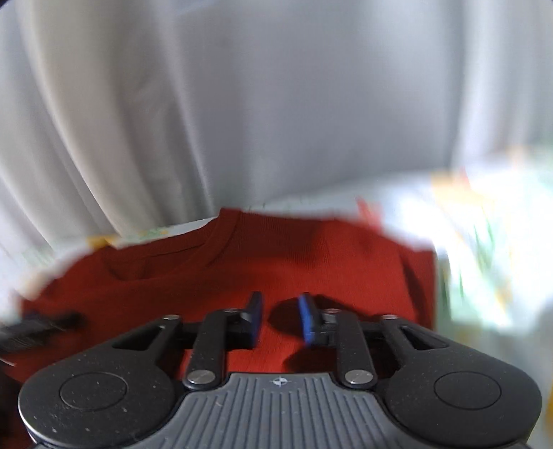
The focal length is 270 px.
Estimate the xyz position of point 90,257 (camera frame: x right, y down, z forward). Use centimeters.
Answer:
(-21.8, 3.6, 25.4)

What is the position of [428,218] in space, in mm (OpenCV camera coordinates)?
(123, -6, 191)

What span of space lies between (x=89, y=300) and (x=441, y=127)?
1.266ft

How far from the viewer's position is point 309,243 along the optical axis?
0.19 m

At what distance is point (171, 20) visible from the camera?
0.551 feet

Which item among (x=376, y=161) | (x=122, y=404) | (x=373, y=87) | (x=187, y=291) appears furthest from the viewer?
(x=376, y=161)

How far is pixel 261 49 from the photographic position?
19.6 cm

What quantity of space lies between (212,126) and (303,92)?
3.68 inches

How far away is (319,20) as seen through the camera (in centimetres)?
17.8

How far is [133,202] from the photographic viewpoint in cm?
28.8

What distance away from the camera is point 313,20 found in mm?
178

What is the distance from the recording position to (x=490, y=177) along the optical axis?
0.677ft

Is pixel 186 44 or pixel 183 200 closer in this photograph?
pixel 186 44

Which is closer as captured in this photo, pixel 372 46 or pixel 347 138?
pixel 372 46

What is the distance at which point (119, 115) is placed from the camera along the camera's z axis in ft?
0.73

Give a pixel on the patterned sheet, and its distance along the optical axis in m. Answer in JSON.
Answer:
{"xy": [491, 244], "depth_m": 0.155}

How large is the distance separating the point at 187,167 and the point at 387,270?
0.729ft

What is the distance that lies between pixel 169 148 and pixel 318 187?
167mm
